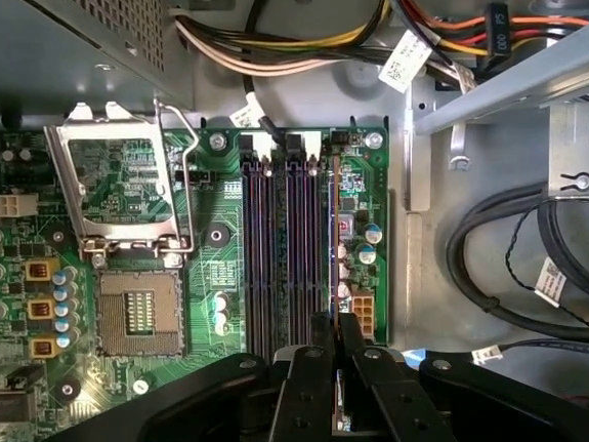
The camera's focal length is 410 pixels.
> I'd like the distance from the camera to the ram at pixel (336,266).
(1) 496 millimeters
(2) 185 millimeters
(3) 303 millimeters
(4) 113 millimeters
2
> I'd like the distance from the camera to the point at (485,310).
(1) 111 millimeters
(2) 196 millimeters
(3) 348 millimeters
2
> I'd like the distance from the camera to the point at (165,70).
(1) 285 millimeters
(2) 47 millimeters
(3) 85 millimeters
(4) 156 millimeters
4
